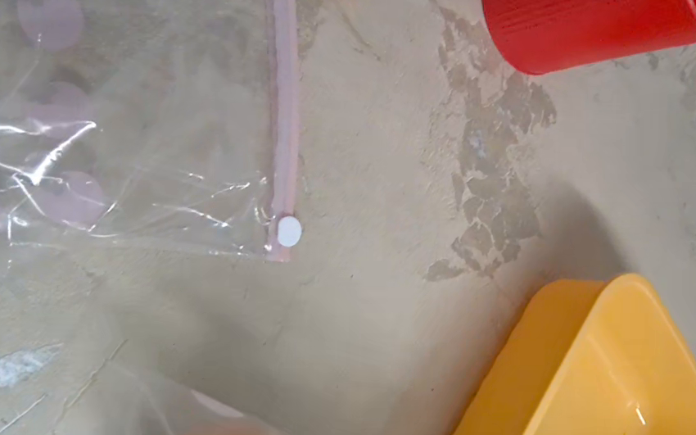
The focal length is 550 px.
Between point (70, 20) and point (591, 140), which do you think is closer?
point (70, 20)

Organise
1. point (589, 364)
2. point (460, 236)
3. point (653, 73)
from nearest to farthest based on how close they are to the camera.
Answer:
1. point (460, 236)
2. point (589, 364)
3. point (653, 73)

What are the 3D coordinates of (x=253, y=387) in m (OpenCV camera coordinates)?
(-0.052, 0.089, 0.308)

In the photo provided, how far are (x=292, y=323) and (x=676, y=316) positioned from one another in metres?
0.447

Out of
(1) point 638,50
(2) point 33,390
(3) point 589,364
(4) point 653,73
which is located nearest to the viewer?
(2) point 33,390

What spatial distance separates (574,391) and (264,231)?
308mm

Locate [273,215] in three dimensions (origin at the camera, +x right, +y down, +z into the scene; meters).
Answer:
(-0.041, -0.001, 0.310)

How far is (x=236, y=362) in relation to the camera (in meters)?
0.303

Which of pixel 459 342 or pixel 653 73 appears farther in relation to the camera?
pixel 653 73

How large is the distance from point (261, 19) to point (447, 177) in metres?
0.154

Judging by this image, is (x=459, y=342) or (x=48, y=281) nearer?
(x=48, y=281)

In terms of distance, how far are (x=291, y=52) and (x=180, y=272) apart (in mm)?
126

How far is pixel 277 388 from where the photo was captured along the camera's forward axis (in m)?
0.315

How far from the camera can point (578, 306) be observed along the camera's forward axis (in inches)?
14.50

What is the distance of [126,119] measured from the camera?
0.892 ft

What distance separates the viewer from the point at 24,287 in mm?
253

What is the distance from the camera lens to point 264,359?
1.020 ft

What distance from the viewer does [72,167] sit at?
26.1cm

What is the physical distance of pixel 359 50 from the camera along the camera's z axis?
33.9cm

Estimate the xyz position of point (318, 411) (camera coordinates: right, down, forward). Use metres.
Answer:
(-0.017, 0.110, 0.329)

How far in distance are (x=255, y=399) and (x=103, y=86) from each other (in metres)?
0.169

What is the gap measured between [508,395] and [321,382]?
13.0cm

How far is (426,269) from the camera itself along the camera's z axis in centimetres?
36.9
